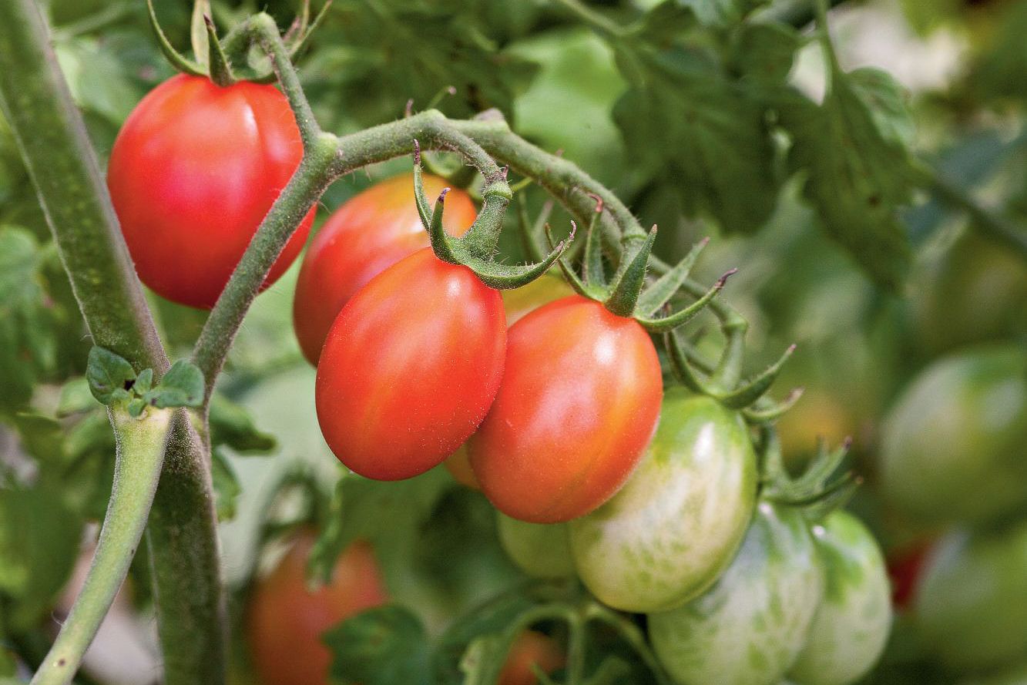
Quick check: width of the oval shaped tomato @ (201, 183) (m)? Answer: Looks like 0.04 metres.
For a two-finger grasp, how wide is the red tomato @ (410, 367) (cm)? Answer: About 3 centimetres.
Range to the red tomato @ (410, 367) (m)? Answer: Estimated at 0.28 metres.
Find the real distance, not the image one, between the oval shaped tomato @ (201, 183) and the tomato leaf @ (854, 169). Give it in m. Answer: Roughly 0.18 metres in a straight line.
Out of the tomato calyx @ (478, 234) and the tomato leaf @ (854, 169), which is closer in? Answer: The tomato calyx is closer.
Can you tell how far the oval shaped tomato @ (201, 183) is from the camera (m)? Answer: 0.30 metres, roughly.
